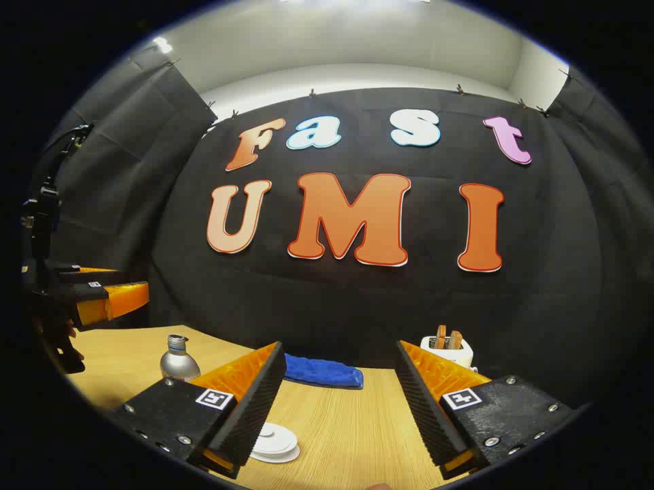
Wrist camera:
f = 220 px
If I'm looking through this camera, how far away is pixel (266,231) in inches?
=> 28.6
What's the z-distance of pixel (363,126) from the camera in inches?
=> 30.0
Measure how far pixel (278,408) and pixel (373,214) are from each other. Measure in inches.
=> 24.8
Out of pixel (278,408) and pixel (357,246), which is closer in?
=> pixel (278,408)
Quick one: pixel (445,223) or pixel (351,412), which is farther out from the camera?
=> pixel (445,223)
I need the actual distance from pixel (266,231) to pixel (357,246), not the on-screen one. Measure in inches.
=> 12.5
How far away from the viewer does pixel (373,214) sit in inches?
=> 24.6
